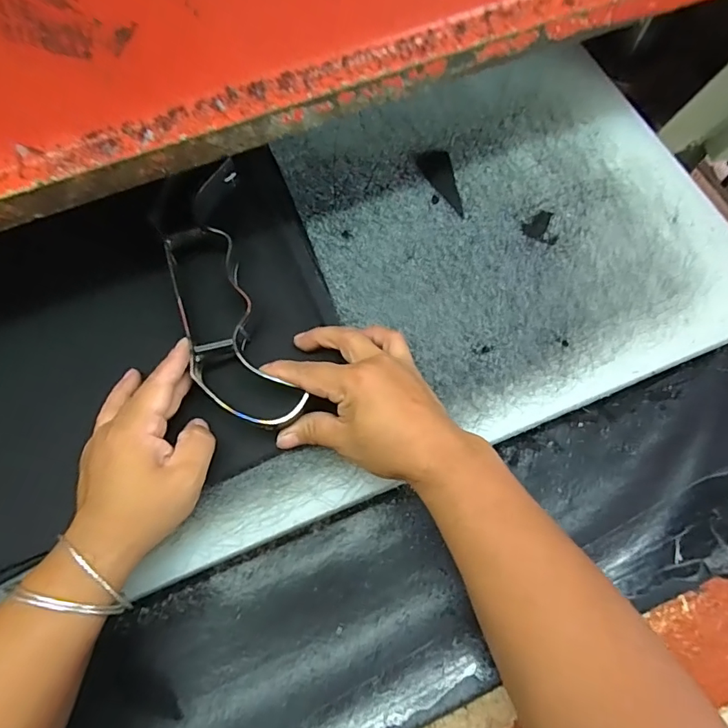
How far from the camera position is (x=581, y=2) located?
34.3 centimetres

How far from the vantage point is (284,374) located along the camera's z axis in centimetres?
33.8

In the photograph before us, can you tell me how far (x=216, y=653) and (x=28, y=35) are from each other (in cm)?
38.9

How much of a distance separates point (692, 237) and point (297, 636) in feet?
1.527

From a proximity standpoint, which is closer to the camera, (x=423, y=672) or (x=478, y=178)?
(x=423, y=672)

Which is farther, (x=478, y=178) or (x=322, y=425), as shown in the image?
(x=478, y=178)

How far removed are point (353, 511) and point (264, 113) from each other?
292 millimetres

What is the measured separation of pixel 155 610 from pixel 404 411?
24.0cm

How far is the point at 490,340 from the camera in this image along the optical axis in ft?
1.314

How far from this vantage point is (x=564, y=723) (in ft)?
0.779

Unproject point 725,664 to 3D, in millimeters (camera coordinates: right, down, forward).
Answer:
(248, 206, 334)

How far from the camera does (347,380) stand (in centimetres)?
31.6

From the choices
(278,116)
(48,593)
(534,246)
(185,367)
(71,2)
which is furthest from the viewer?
(534,246)

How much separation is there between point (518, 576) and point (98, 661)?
0.966 feet

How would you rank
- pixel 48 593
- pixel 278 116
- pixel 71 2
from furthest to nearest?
1. pixel 278 116
2. pixel 48 593
3. pixel 71 2

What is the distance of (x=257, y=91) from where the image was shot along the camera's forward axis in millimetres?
310

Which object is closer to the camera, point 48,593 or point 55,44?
point 55,44

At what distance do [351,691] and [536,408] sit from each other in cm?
24.0

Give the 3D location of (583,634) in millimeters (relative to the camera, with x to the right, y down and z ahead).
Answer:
(109, 135, 242)

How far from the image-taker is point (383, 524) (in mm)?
384

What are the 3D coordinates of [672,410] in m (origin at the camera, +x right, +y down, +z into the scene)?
(0.261, 0.039, 0.413)

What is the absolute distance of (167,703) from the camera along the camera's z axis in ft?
1.103

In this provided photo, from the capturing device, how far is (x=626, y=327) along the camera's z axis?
15.88 inches
